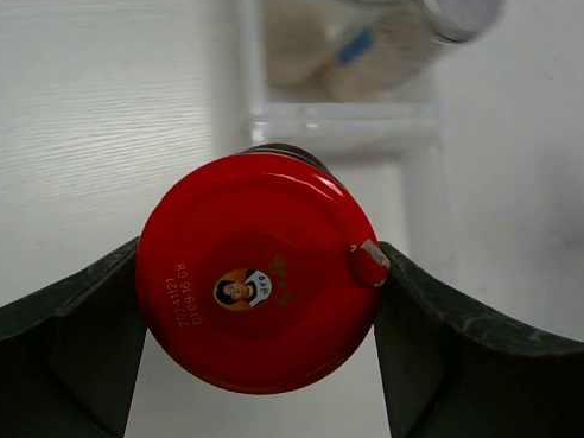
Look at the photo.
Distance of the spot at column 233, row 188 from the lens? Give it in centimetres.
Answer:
Approximately 11.5 cm
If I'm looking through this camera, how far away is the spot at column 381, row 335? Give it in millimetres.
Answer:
Approximately 132 mm
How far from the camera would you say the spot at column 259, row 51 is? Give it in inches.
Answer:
Approximately 11.6 in
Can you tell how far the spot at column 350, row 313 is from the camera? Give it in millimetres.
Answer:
Approximately 118 mm
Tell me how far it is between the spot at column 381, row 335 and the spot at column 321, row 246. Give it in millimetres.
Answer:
Approximately 35 mm
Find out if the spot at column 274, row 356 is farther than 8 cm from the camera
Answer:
Yep
